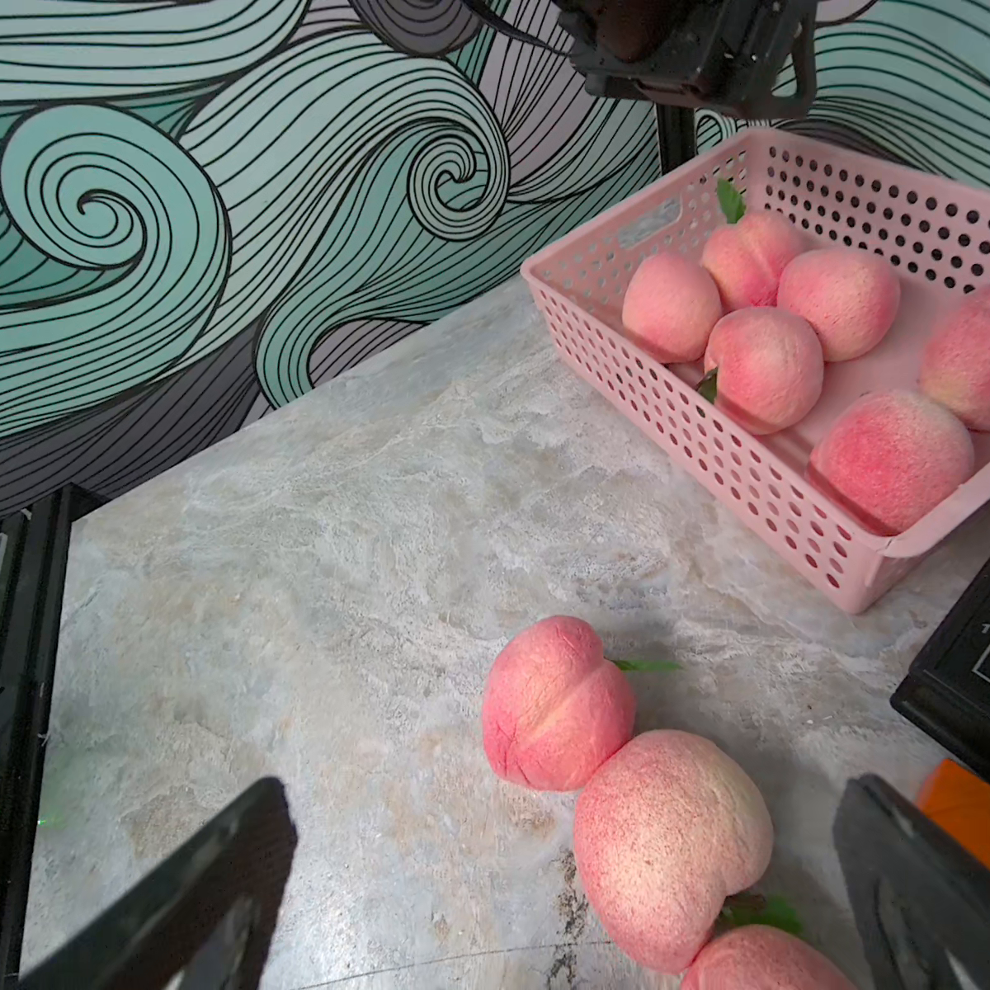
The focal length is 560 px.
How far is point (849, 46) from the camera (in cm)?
43.5
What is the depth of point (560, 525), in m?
0.39
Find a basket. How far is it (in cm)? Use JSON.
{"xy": [959, 238], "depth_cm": 38.6}
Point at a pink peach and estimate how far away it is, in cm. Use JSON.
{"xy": [838, 283], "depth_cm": 36.5}
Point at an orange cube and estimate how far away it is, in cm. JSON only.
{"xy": [964, 806], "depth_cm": 22.4}
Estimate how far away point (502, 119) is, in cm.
55.5
